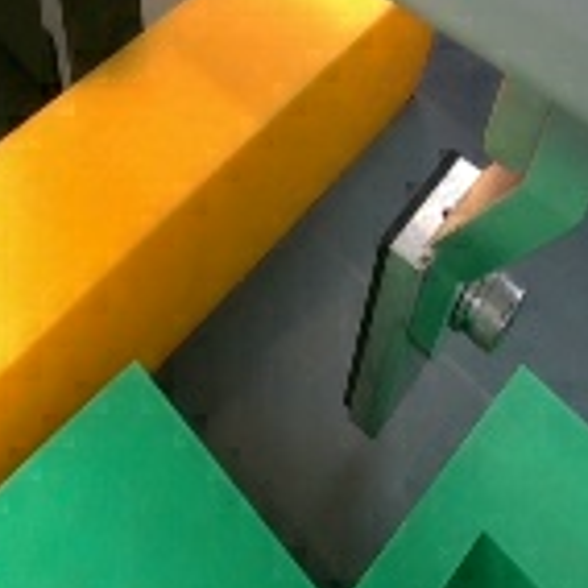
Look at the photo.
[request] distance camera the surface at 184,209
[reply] Roughly 133mm from the viewpoint.
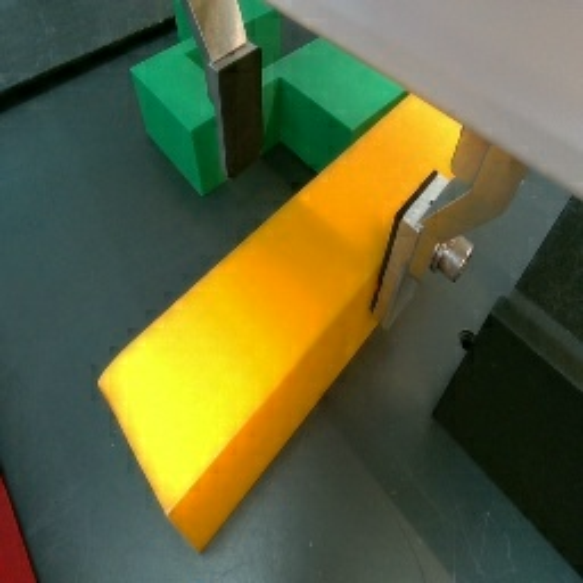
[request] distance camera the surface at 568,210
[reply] Roughly 136mm from the viewpoint.
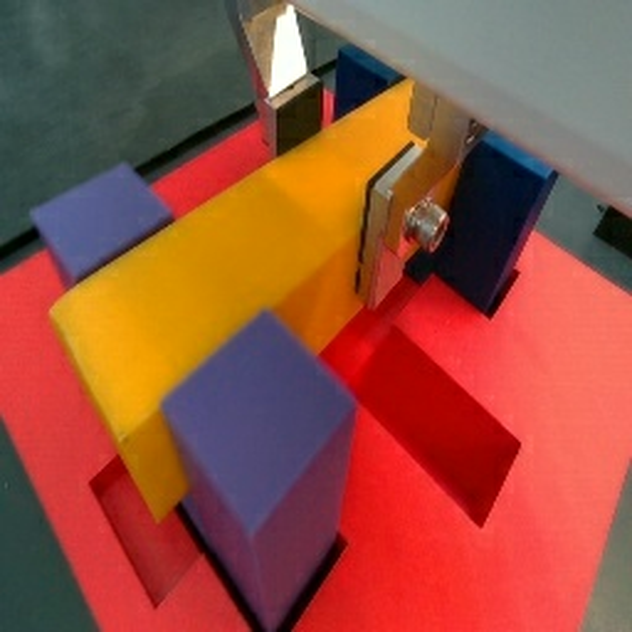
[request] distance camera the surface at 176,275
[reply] Roughly 100mm from the viewpoint.
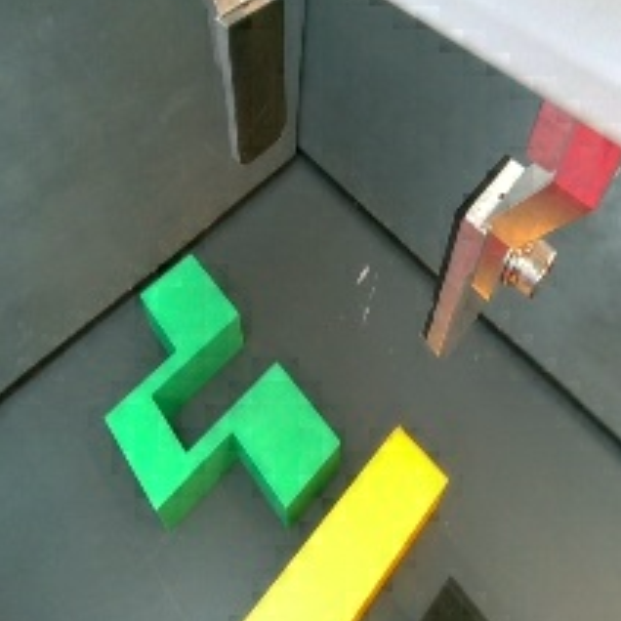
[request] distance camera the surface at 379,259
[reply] Roughly 387mm from the viewpoint.
